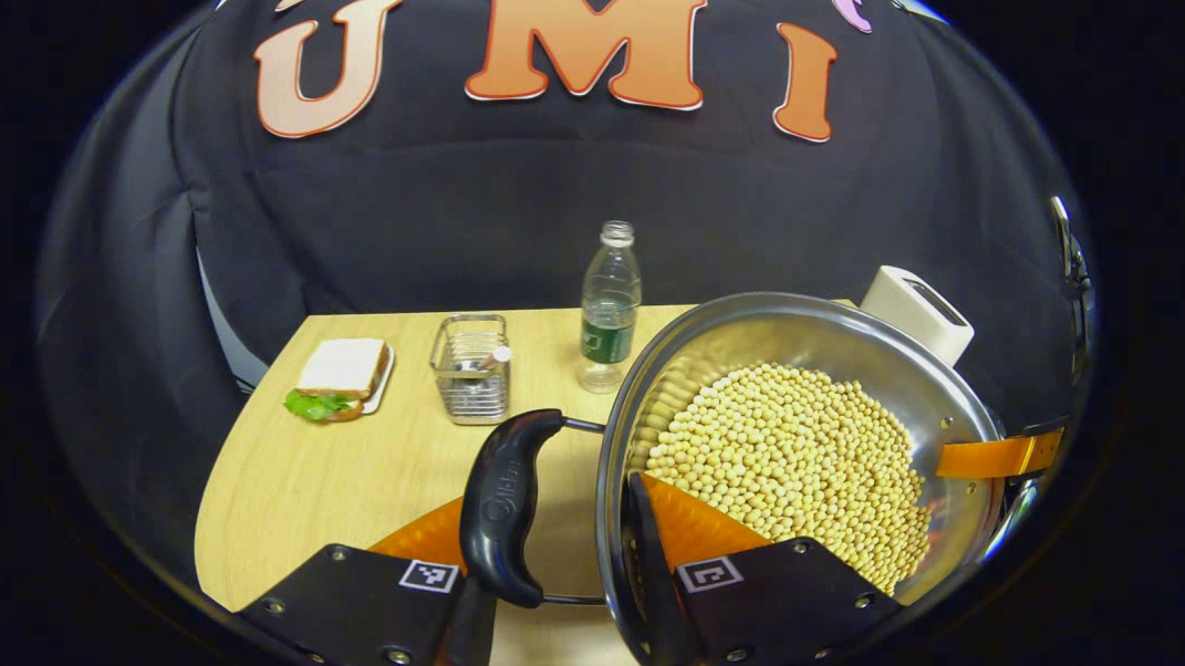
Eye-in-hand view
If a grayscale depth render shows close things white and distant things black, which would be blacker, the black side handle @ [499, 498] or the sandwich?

The sandwich.

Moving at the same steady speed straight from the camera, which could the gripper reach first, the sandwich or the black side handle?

The black side handle.

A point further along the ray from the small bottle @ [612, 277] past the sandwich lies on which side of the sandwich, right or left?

Left.

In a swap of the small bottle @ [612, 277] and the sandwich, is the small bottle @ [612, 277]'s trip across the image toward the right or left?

Left.

